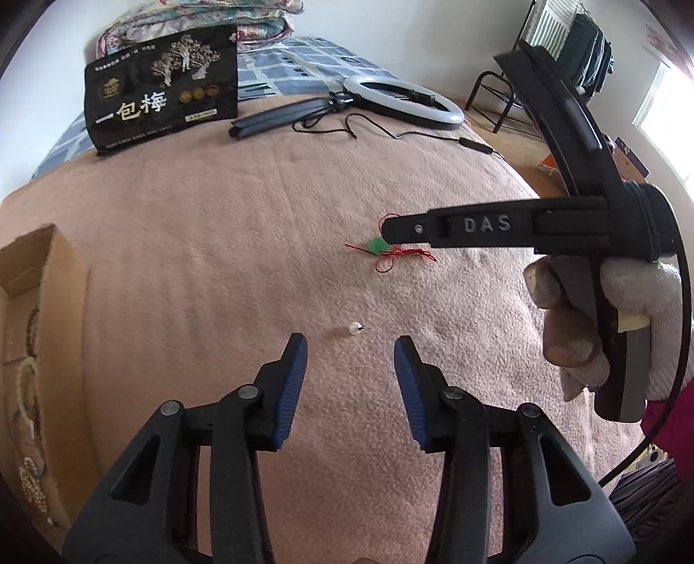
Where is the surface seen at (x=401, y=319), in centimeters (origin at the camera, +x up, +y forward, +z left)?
(-3.4, 19.4, -4.0)

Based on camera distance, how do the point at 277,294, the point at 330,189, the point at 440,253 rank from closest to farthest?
the point at 277,294 < the point at 440,253 < the point at 330,189

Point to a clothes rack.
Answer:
(559,65)

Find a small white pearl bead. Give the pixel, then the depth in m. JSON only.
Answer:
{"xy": [355, 328], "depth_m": 0.181}

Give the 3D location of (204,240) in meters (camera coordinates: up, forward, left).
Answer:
(0.028, 0.201, 0.120)

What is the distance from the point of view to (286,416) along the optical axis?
78mm

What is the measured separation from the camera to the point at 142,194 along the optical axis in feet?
0.712

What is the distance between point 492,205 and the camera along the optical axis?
92 millimetres

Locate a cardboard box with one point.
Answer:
(65, 269)

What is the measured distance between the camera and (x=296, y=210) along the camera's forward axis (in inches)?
9.30

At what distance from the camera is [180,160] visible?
254 mm

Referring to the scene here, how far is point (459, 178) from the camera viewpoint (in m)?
0.323

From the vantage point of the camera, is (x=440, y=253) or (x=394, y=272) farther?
(x=440, y=253)

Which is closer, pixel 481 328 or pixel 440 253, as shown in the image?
pixel 481 328

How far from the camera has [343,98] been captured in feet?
1.205

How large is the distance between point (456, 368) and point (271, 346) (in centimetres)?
13.3

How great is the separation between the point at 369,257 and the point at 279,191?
4.39 inches

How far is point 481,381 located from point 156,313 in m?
0.250

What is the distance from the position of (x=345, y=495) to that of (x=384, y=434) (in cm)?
4.8

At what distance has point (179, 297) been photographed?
0.170 m
